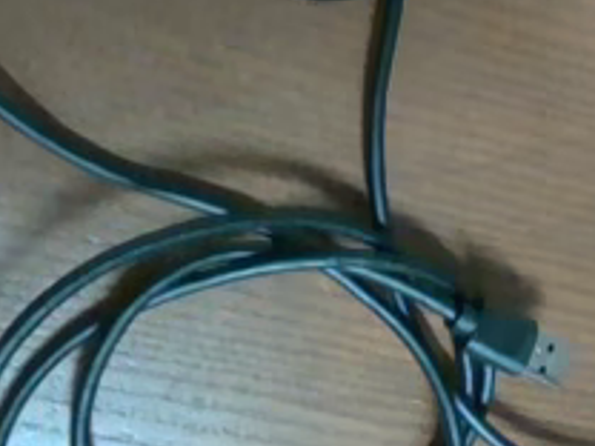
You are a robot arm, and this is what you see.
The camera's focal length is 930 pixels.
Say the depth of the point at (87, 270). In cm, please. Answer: 21.6 cm
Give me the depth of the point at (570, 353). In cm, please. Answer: 26.1 cm
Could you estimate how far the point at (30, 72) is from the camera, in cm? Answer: 20.9 cm
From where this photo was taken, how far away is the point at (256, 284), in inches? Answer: 9.1 in
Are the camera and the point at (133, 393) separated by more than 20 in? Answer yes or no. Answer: no
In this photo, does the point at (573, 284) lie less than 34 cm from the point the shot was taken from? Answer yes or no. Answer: yes
